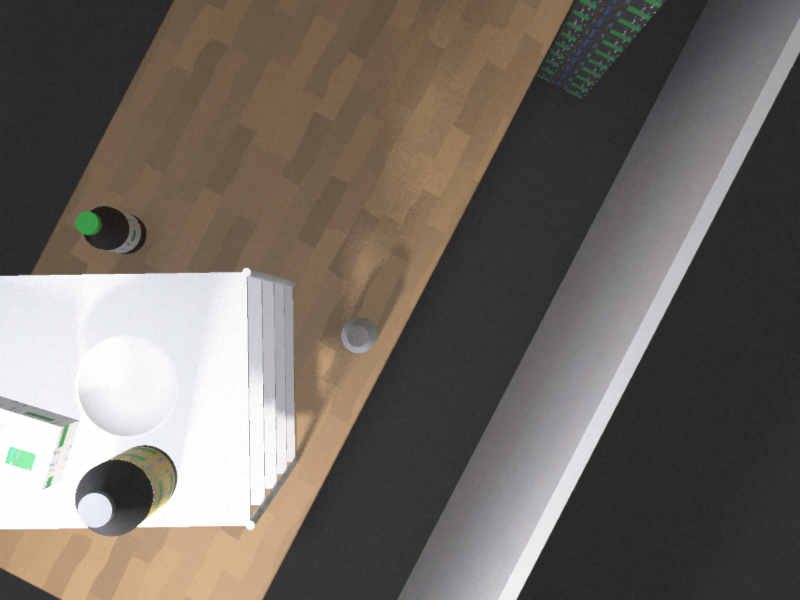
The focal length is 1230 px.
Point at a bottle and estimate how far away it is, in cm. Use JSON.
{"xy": [112, 230], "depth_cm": 166.3}
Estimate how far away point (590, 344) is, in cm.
186.8
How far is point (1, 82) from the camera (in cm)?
265.9
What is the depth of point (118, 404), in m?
1.278
